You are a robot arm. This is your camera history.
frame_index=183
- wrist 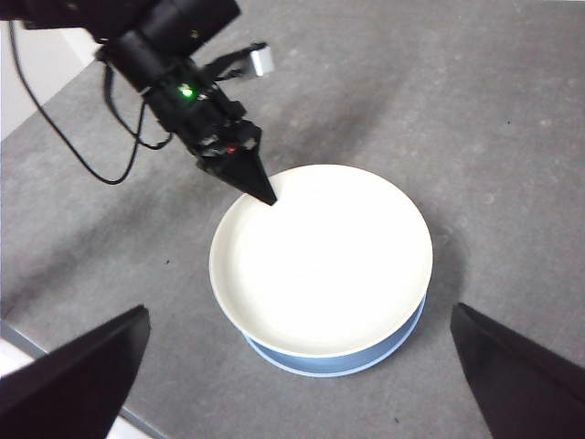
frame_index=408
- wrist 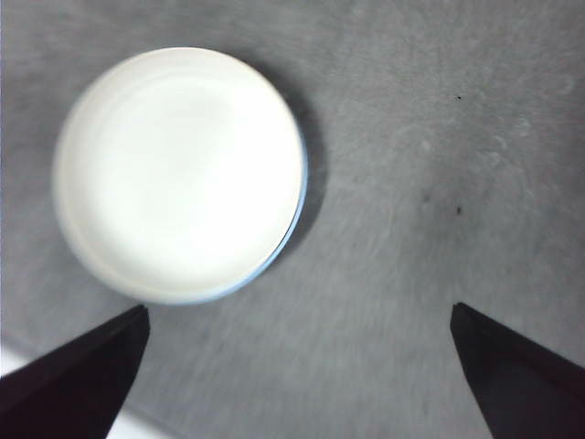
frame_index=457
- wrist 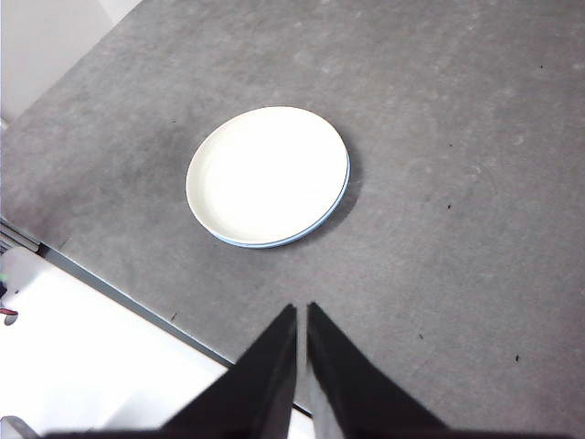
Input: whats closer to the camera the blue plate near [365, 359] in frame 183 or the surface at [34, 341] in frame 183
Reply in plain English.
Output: Should be the blue plate near [365, 359] in frame 183.
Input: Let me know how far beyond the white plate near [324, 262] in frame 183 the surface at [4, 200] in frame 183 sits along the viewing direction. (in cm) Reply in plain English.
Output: Something like 25.0 cm.
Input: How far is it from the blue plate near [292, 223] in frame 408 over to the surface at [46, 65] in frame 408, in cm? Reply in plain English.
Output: The distance is about 30.5 cm.
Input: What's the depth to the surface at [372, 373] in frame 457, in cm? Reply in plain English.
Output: Roughly 8.2 cm.
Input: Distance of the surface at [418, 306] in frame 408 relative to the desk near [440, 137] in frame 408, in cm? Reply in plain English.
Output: ~12.8 cm
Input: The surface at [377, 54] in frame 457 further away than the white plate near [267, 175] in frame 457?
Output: Yes
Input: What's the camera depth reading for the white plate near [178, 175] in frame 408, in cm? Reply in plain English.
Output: 34.9 cm from the camera.
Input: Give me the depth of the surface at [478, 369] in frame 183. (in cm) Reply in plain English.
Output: 10.6 cm.
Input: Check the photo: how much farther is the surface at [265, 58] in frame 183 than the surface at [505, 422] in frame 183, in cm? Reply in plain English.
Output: 27.7 cm more distance.
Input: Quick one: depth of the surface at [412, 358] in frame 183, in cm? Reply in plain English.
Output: It's roughly 38.1 cm from the lens.
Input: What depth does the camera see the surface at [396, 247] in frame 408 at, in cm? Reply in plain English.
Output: 31.1 cm, roughly.
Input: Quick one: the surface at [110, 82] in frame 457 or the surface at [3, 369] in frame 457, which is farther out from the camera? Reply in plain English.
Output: Looks like the surface at [110, 82] in frame 457.
